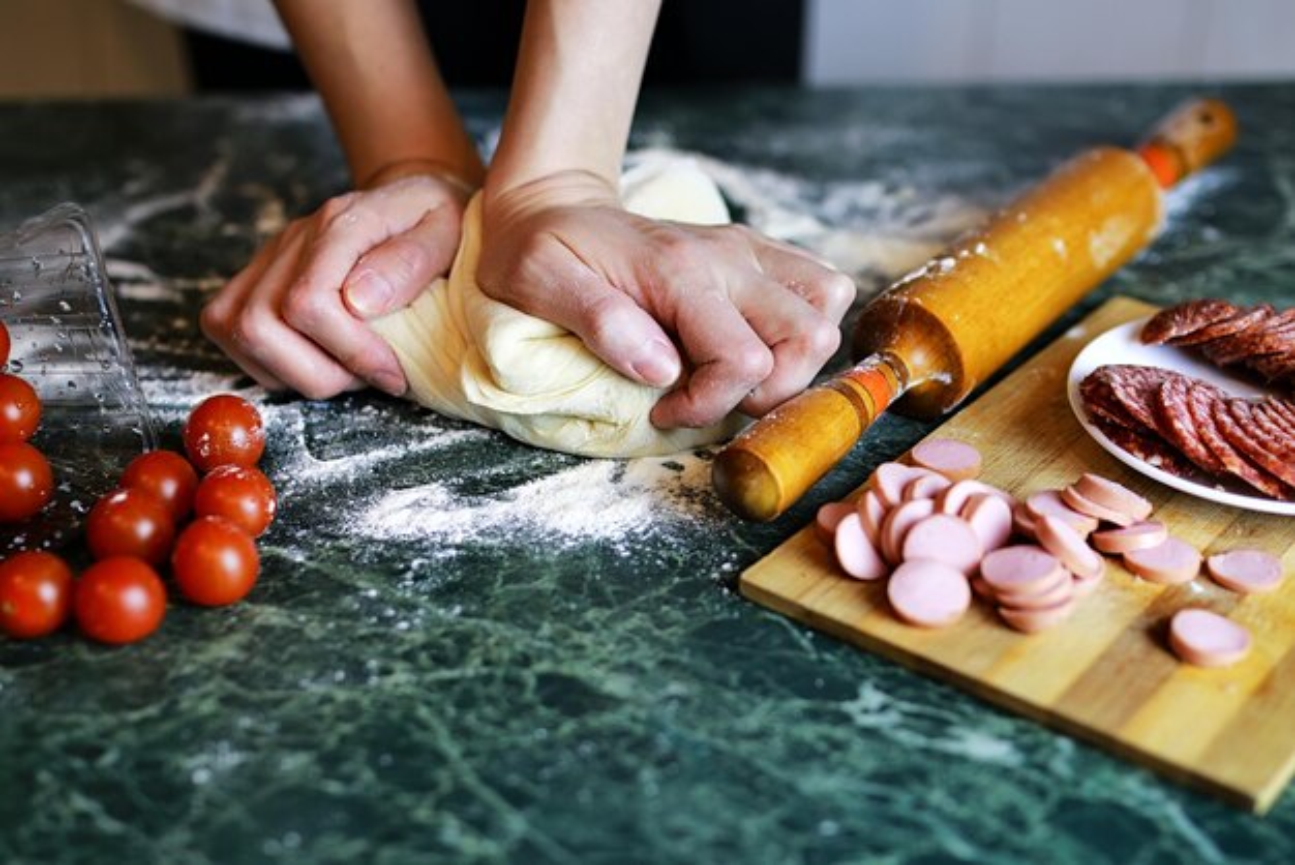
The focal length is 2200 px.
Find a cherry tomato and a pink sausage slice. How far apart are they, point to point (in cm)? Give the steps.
Cherry tomato: pixel (118, 601), depth ≈ 77.3 cm
Pink sausage slice: pixel (1207, 638), depth ≈ 75.7 cm
Offset in the image plane ≈ 37.9 cm
Depth offset = 77.3 − 75.7 = 1.6 cm
Total distance = √(offset in the image plane² + depth offset²) = √(37.9² + 1.6²) = 37.9 cm
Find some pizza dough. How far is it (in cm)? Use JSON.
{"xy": [543, 352], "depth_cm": 87.8}
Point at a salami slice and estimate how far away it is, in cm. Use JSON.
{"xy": [1186, 319], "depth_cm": 91.7}
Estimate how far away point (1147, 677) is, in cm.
75.2
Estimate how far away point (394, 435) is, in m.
0.92
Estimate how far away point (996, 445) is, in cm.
88.7
